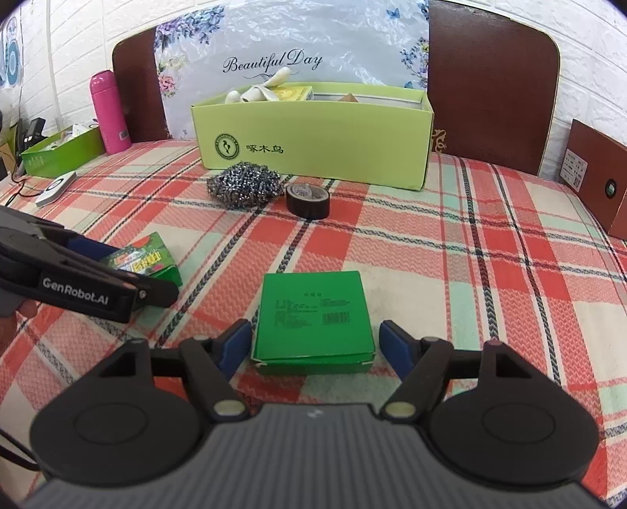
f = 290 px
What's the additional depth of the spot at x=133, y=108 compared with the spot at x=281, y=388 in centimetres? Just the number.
36.1
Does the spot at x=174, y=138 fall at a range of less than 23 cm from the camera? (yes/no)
No.
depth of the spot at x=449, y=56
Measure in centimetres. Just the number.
30.6
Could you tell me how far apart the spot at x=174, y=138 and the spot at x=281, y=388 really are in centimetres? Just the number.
56.3
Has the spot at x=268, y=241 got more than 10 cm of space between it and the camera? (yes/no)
Yes.
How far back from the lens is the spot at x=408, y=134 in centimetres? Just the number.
25.4
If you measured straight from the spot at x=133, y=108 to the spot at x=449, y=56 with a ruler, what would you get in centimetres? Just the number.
62.2
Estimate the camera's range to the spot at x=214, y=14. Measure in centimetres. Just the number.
33.9
